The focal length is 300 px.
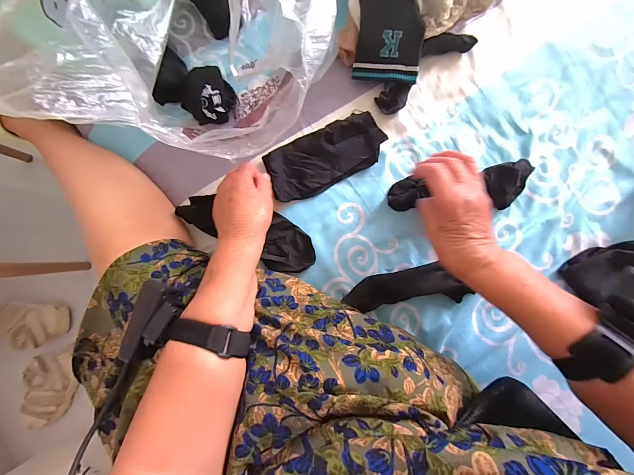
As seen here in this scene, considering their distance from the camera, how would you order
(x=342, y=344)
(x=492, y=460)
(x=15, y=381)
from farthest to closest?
(x=15, y=381)
(x=342, y=344)
(x=492, y=460)

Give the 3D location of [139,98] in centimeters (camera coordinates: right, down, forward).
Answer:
(-20.2, -15.8, 34.1)

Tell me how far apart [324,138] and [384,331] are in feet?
0.840

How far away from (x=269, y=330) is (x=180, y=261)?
13.3 centimetres

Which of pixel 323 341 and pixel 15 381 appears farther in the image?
pixel 15 381

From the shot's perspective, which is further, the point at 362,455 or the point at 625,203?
the point at 625,203

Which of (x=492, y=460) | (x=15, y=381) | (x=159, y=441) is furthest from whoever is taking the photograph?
(x=15, y=381)

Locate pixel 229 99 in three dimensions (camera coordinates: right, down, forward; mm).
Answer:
(-114, -179, 390)

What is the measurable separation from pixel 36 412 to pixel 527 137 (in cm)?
126.8

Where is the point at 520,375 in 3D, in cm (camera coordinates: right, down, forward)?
(25.7, 17.4, 37.9)

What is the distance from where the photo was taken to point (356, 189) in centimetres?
40.8

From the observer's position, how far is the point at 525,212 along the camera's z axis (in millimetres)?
392

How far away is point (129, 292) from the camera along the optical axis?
32.5cm

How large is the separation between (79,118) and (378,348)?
13.15 inches

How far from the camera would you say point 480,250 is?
295 millimetres

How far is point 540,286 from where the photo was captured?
0.275 m

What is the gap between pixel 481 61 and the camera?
16.17 inches

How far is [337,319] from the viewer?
0.322 meters

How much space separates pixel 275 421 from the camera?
256 millimetres

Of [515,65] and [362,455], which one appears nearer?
[362,455]

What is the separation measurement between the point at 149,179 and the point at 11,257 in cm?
127.2

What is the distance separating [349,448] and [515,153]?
40.4cm

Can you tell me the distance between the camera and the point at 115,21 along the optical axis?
0.332m
